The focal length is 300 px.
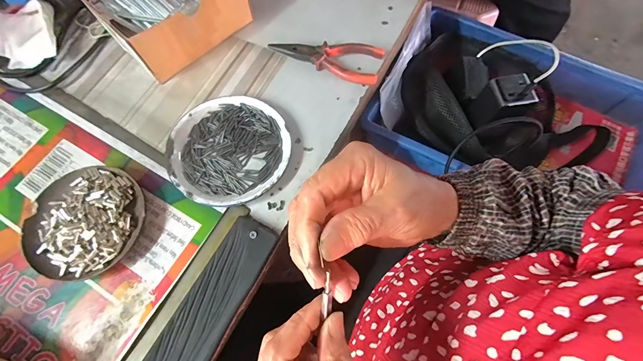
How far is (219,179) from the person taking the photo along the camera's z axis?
0.329 meters

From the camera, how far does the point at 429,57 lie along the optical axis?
486 mm

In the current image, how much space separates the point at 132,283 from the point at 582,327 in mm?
358

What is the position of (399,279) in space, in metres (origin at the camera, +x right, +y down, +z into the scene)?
(0.096, 0.121, 0.367)

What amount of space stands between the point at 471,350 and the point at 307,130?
265mm

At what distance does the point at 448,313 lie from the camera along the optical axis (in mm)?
260

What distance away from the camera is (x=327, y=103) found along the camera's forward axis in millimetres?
373

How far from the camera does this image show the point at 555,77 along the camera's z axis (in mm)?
550

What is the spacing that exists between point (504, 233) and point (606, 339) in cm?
9.3

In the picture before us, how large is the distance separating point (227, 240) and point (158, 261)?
0.073 meters

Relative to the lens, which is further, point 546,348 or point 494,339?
point 494,339

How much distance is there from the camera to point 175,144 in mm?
339

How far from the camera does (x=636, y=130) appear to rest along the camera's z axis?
0.526 metres

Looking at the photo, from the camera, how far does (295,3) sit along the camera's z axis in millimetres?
432

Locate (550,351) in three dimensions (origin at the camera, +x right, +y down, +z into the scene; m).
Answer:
(0.137, 0.103, 0.180)

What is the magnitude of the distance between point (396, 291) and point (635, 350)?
21.3 cm

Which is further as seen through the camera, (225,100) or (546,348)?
(225,100)

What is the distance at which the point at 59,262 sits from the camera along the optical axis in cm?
28.7

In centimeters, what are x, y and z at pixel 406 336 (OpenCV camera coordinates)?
(7.9, 14.5, 27.9)

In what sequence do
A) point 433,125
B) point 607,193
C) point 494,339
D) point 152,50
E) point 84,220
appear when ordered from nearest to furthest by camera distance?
point 494,339 < point 607,193 < point 84,220 < point 152,50 < point 433,125

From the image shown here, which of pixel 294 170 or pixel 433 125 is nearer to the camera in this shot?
pixel 294 170

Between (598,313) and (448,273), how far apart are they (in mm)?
150

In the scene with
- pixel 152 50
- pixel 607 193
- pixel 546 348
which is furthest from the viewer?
pixel 152 50
